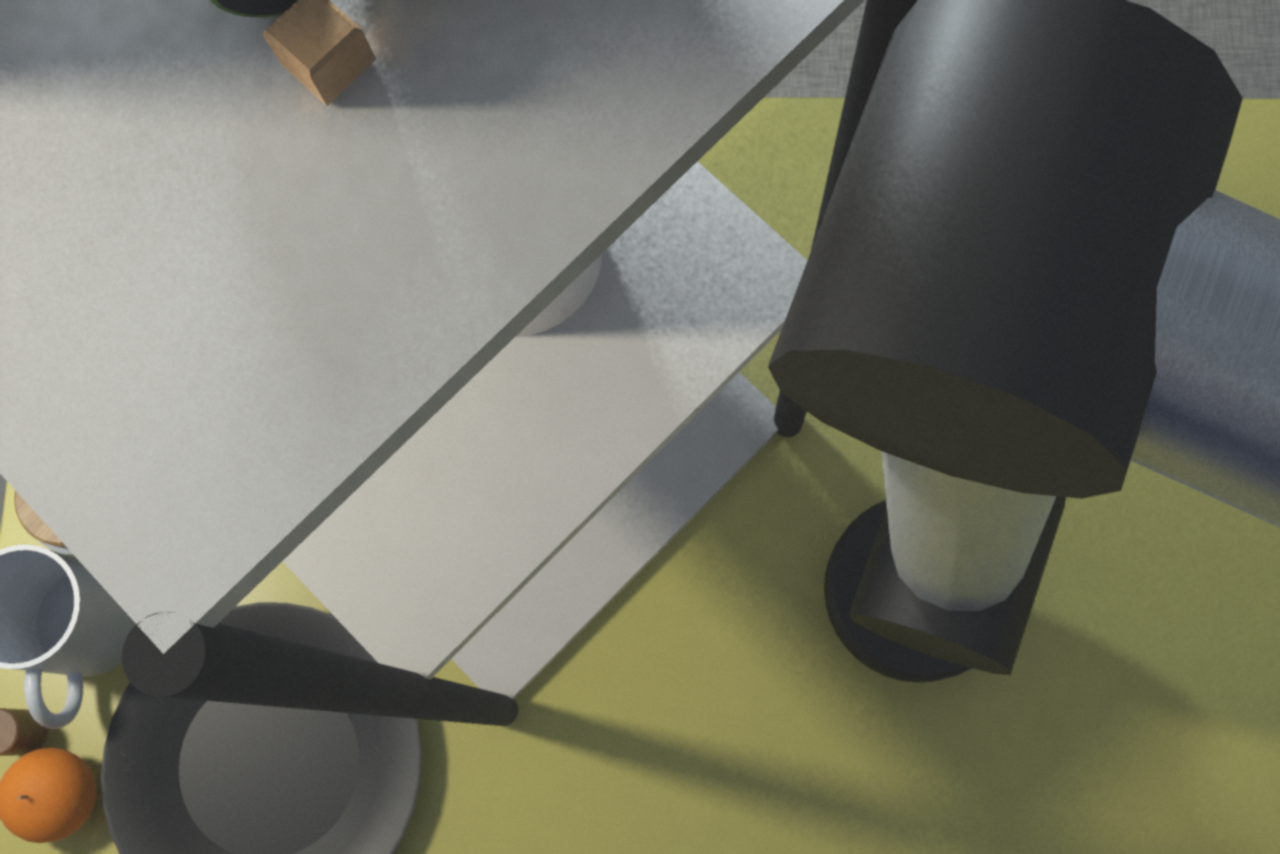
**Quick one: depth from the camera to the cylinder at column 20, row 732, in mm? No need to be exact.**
Approx. 917mm

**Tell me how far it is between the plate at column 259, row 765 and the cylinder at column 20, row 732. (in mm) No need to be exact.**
Approx. 156mm

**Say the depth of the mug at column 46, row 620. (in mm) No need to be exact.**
Approx. 971mm

